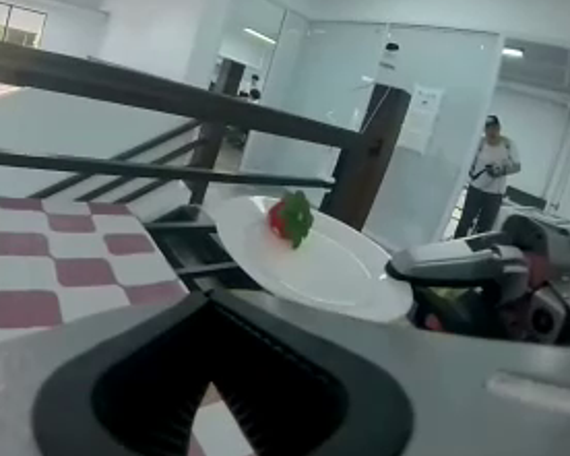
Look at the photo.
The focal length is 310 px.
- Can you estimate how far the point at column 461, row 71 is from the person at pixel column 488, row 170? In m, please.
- Looks like 1.32 meters.
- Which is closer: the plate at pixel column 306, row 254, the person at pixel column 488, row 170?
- The plate is nearer the lens.
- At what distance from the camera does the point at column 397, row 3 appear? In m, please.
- I'd estimate 3.13 meters.
